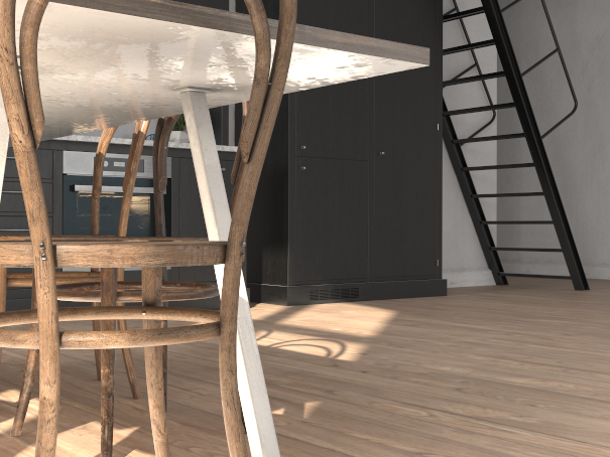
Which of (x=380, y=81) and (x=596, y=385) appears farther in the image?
(x=380, y=81)

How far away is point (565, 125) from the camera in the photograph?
8805 millimetres

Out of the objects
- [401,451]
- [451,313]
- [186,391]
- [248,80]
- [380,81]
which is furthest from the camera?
[380,81]

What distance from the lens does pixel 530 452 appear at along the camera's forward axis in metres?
1.87

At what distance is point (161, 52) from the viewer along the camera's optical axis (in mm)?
1424

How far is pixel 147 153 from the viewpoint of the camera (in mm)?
4893

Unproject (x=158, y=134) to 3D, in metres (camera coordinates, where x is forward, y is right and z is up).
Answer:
(2.31, -0.38, 0.24)

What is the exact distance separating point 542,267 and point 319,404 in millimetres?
7002

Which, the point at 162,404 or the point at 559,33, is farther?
the point at 559,33

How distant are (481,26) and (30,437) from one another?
20.3 feet

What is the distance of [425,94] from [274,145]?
1264mm

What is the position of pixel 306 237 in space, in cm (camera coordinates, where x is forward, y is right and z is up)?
(555, 1, -5)

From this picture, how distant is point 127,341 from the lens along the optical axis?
1140 mm

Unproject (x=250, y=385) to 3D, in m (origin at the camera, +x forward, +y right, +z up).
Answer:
(1.60, -0.10, -0.28)

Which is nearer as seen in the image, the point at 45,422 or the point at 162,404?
the point at 45,422

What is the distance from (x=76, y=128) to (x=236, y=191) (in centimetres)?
70

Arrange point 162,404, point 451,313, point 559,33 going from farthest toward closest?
1. point 559,33
2. point 451,313
3. point 162,404

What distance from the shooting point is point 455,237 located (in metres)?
7.25

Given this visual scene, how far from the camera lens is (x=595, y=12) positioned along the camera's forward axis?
28.0 ft

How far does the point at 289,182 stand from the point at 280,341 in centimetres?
190

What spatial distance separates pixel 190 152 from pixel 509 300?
2348 mm

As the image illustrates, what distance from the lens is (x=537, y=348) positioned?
3499 millimetres

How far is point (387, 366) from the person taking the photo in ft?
9.99
